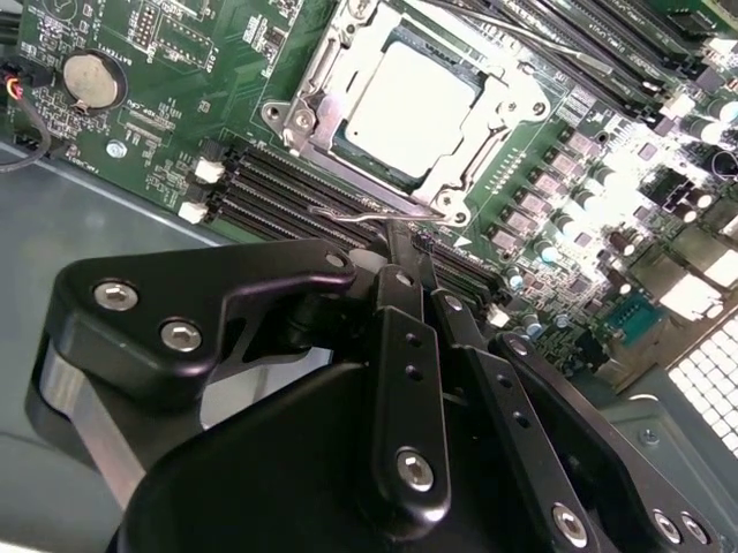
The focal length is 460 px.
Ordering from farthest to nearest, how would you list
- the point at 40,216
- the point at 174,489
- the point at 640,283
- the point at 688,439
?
the point at 640,283 → the point at 688,439 → the point at 40,216 → the point at 174,489

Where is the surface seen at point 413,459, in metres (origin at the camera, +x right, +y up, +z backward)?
(0.007, -0.027, -0.066)

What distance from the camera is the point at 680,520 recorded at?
0.08 m

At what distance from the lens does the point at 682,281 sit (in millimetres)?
197

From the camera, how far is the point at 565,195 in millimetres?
207

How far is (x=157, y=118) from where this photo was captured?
0.19 meters

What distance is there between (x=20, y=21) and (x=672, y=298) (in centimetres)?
28.9

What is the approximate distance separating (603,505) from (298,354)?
0.07 m

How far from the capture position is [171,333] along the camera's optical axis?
0.232 feet

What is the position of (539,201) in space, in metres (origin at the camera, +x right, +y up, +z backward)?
(0.076, 0.032, -0.201)

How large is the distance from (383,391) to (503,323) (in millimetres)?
157

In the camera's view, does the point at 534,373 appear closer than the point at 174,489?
No

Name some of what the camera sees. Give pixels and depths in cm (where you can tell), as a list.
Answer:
- thin wire locking lever [390, 217]
- coin battery [93, 80]: 17.5 cm
- cpu cover [317, 116]: 18.2 cm

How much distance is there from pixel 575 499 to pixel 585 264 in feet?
0.58

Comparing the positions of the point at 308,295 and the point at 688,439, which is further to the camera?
the point at 688,439

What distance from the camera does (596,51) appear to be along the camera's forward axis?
17.5 cm

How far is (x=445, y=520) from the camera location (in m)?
0.07

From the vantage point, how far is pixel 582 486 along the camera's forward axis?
0.307ft
